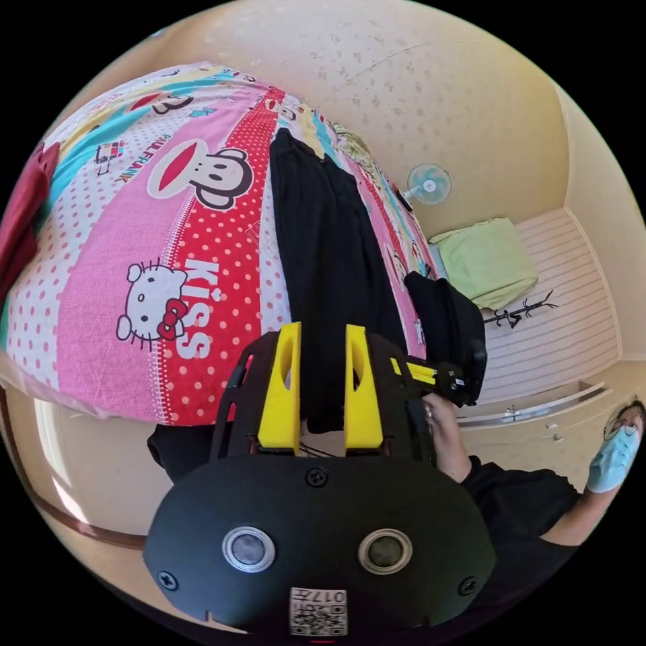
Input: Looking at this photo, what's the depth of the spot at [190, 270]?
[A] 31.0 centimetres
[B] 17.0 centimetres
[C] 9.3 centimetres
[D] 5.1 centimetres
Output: B
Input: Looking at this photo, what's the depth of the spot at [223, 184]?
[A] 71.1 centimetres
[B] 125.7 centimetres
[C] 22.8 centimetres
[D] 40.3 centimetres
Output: C
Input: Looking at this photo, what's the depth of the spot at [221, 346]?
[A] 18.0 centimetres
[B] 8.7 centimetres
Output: A
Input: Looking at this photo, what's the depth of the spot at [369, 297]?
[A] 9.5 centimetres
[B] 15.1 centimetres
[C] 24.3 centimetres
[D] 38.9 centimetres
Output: D
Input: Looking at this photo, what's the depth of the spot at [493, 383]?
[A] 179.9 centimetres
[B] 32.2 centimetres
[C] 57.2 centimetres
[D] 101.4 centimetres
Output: A
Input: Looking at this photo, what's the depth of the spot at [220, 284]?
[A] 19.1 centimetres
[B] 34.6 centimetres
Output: A
